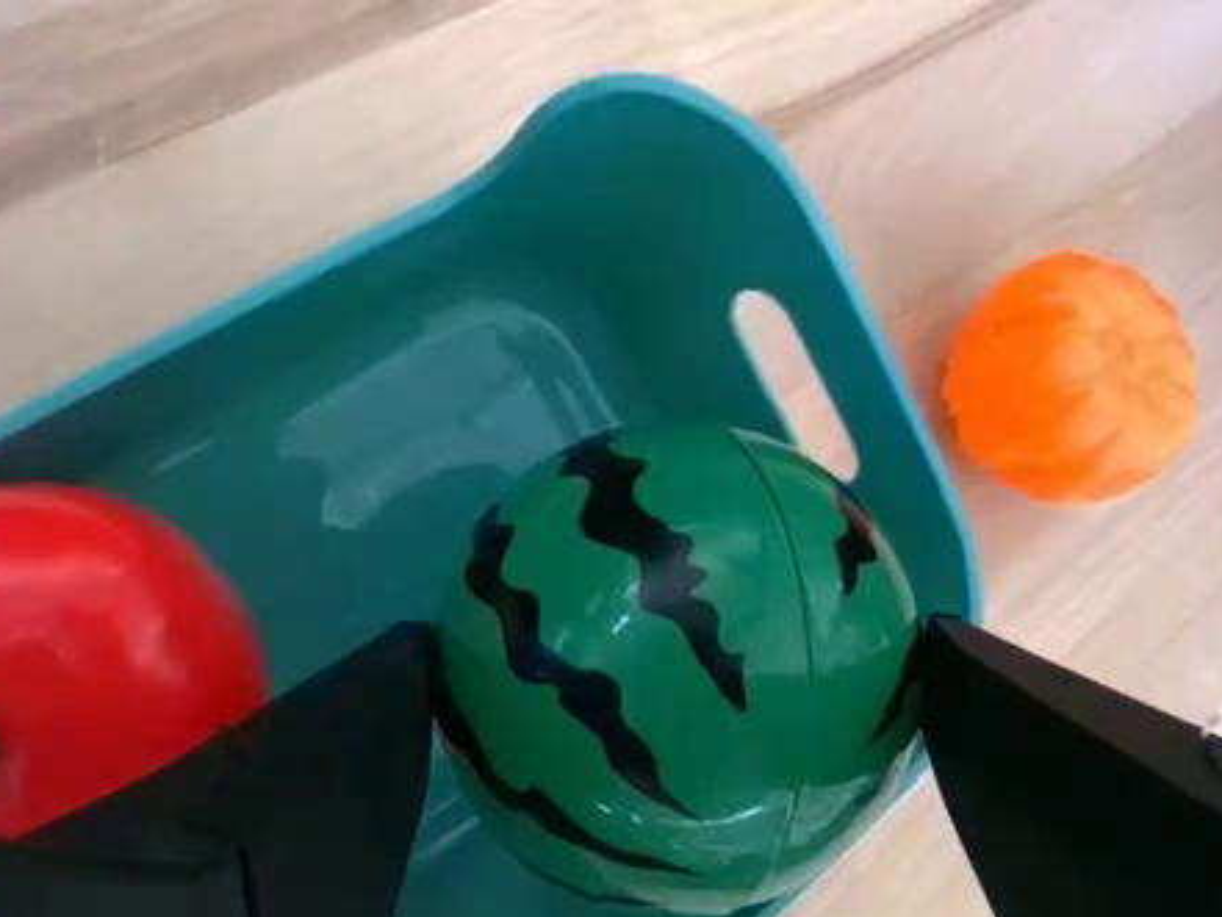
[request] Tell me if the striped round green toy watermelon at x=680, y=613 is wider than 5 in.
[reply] no
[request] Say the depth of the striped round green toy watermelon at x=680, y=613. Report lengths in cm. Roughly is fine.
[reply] 9
